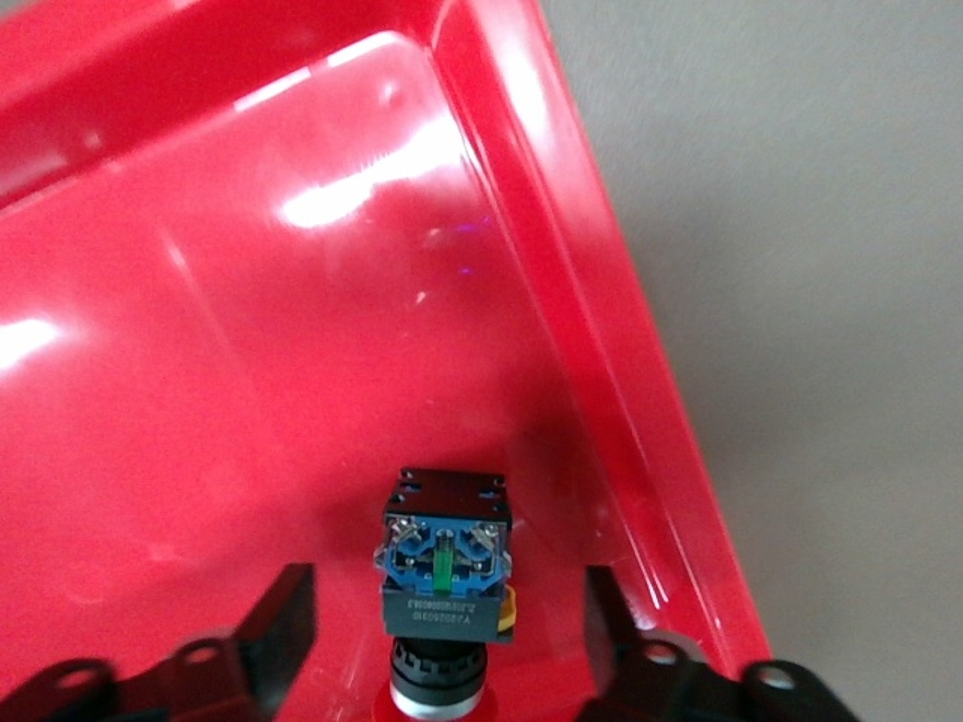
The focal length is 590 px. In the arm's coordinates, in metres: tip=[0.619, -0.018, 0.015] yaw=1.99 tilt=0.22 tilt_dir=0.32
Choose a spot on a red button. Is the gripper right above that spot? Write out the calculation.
Red button: at (447, 566)
Going straight down, the gripper lands at: (449, 587)
Offset right in the image ≈ 0.001 m
Offset up in the image ≈ 0.010 m
Image right, in the arm's axes = (cos(yaw), sin(yaw)) = (cos(1.99), sin(1.99)) = (-0.407, 0.913)
Image up, in the arm's axes = (-sin(yaw), cos(yaw)) = (-0.913, -0.407)
Move = offset right * image right + offset up * image up = 0.001 * (-0.407, 0.913) + 0.010 * (-0.913, -0.407) = (-0.010, -0.003) m
Goal = tip + move = (0.619, -0.018) + (-0.010, -0.003) = (0.609, -0.021) m
Length of the move = sqrt((-0.010)^2 + (-0.003)^2) = 0.010 m
Lined up (within 0.02 m)? 0.010 < 0.02, so yes
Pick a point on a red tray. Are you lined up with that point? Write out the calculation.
Red tray: at (226, 301)
Going straight down, the gripper lands at: (449, 587)
Offset right in the image ≈ -0.061 m
Offset up in the image ≈ 0.079 m
Image right, in the arm's axes = (cos(yaw), sin(yaw)) = (cos(1.99), sin(1.99)) = (-0.407, 0.913)
Image up, in the arm's axes = (-sin(yaw), cos(yaw)) = (-0.913, -0.407)
Move = offset right * image right + offset up * image up = -0.061 * (-0.407, 0.913) + 0.079 * (-0.913, -0.407) = (-0.047, -0.088) m
Goal = tip + move = (0.619, -0.018) + (-0.047, -0.088) = (0.572, -0.106) m
Length of the move = sqrt((-0.047)^2 + (-0.088)^2) = 0.100 m
Lined up (within 0.02 m)? 0.100 >= 0.02, so no
